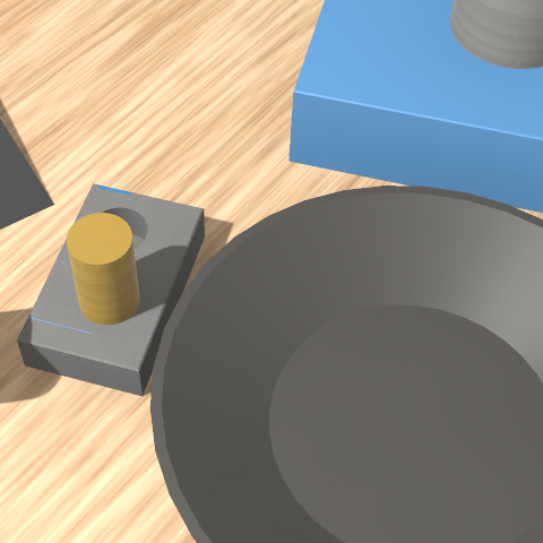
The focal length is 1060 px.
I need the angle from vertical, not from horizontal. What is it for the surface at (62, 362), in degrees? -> About 0 deg.
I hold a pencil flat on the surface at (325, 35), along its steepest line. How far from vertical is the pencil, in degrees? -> About 90 deg.
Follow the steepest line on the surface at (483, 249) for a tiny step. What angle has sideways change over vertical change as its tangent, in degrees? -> About 57 deg.
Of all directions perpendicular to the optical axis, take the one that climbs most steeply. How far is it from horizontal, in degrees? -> About 36 deg.
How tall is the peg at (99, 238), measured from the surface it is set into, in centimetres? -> About 3 centimeters.
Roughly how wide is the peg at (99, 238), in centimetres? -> About 2 centimeters.
